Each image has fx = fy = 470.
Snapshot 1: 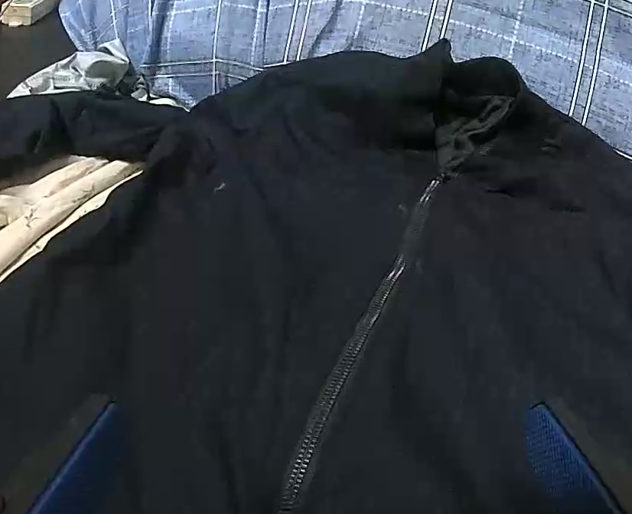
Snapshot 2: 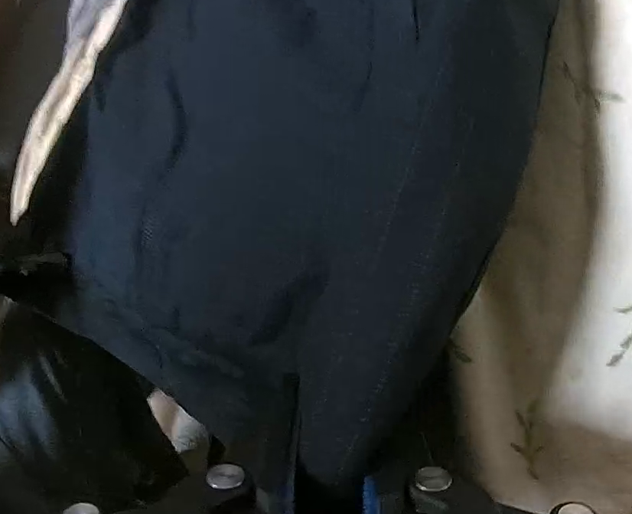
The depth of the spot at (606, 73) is 11.5 centimeters.
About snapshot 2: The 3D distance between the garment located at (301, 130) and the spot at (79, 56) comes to 53.2 centimeters.
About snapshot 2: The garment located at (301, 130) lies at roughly 19.2 centimeters from the camera.
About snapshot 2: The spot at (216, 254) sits 21.4 centimeters from the camera.
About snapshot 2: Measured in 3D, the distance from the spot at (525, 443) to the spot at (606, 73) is 11.3 centimeters.
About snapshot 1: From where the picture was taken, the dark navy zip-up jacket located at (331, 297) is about 27.0 centimeters away.
